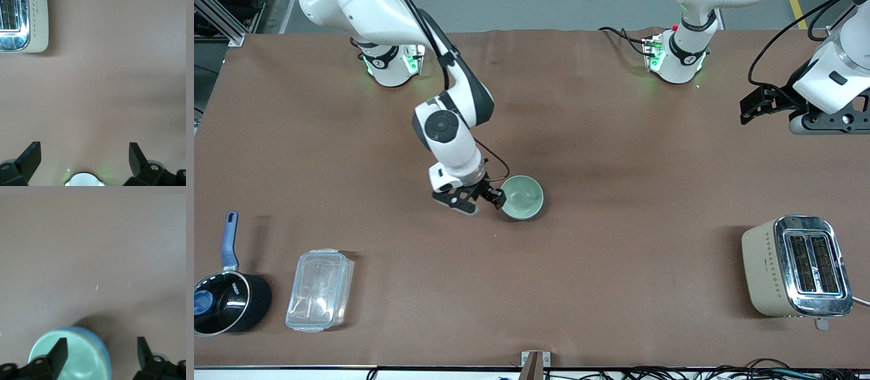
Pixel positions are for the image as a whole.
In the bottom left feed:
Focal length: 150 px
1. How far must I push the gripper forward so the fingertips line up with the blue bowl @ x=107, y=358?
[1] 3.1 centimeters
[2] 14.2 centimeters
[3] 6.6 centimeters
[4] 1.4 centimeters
3
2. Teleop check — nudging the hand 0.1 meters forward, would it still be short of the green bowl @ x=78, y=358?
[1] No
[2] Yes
1
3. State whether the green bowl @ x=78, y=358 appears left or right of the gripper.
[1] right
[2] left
2
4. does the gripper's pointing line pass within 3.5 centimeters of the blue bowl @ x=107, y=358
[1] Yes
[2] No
2
